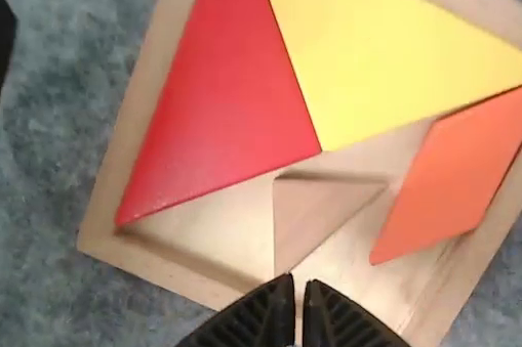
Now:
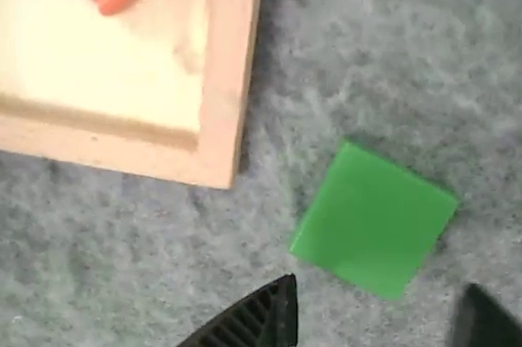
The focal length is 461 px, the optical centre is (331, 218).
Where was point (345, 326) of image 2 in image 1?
out of view
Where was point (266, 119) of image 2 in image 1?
[476, 323]
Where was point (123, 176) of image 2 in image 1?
hidden
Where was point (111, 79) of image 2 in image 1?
[371, 279]
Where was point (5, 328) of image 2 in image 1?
out of view
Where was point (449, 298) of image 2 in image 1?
out of view
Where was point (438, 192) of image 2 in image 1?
out of view
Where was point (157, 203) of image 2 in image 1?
out of view
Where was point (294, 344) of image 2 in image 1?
on the gripper
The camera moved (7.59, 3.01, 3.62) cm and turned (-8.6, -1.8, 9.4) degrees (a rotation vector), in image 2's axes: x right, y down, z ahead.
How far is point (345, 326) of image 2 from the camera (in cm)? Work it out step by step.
Same point in image 1: out of view, so can't triangulate
Depth by eye ≈ 15.1 cm
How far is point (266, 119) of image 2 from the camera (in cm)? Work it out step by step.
Same point in image 1: (476, 323)
Lens distortion: small
With the camera's turn undone = (476, 323) rotated by (8.6, 1.8, -9.4) degrees = (499, 227)
Parallax in x = 499 − 266 = 233 px
Pixels from centre = 499 − 331 = 168 px
Depth = (focal length × move right − pixels from centre × move ahead) / parallax = (461 × 7.59 − 168 × 3.62) / 233 = (3498.99 − 608.16) / 233 = 2890.83 / 233 = 12.4 cm
